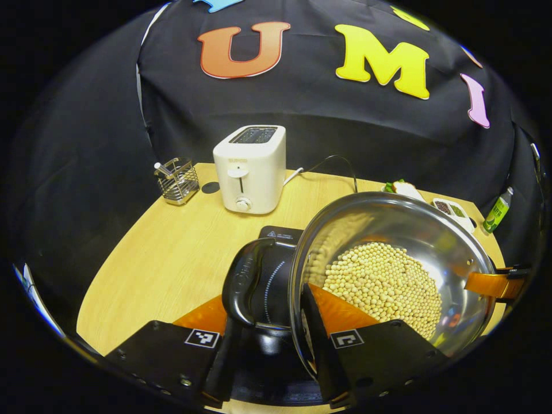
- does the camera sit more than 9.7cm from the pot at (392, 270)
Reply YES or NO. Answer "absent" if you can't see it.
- YES
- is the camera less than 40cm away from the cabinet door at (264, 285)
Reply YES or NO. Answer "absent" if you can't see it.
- absent
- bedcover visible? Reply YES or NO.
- NO
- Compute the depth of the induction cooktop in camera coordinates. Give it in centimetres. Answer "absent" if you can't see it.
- 23.5cm
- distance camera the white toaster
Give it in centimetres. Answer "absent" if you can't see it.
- 30.9cm
